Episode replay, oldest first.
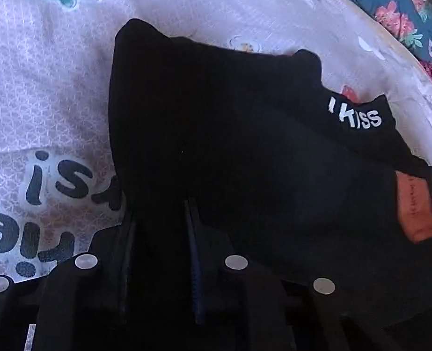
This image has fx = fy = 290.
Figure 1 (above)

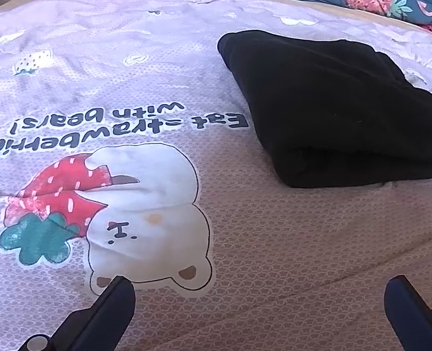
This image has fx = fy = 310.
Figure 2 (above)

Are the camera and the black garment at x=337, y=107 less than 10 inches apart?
Yep.
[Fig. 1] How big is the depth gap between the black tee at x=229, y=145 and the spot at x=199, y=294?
The extra depth of the black tee at x=229, y=145 over the spot at x=199, y=294 is 3.1 inches.
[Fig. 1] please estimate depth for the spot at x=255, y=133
From the lens, the spot at x=255, y=133 is about 6.5 inches away.
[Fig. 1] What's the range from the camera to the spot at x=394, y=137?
As far as I can tell, the spot at x=394, y=137 is 11.2 inches from the camera.
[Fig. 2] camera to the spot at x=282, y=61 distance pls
The distance from the camera to the spot at x=282, y=61 is 10.5 inches.
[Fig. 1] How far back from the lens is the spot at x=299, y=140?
In camera coordinates, the spot at x=299, y=140 has a depth of 7.1 inches.
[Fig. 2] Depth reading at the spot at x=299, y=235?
The depth of the spot at x=299, y=235 is 7.2 inches.
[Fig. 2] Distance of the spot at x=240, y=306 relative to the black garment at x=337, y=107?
Going straight from the black garment at x=337, y=107 to the spot at x=240, y=306 covers 6.2 inches.
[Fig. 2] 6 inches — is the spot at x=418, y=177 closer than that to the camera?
Nope.
